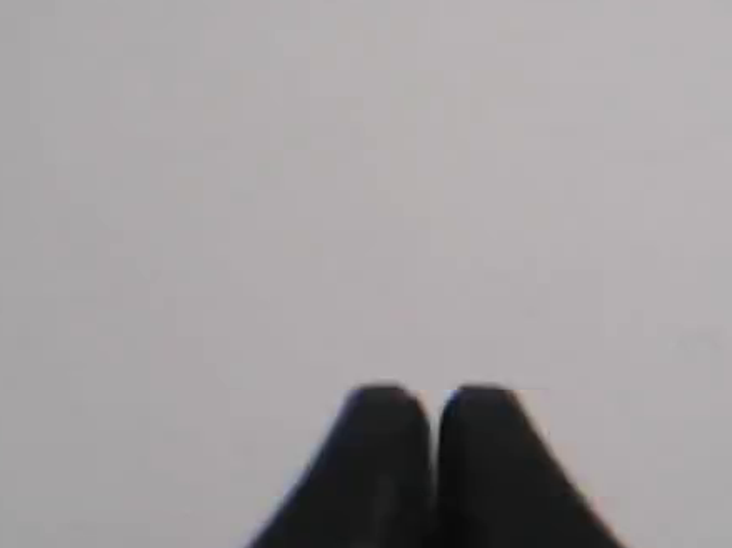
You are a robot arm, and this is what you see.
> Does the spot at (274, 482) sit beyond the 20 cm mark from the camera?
yes
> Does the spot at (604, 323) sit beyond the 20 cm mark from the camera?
yes
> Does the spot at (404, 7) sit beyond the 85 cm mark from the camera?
no
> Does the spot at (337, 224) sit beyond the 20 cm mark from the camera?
yes
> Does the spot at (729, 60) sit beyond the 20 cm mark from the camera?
yes
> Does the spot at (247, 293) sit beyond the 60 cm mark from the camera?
no
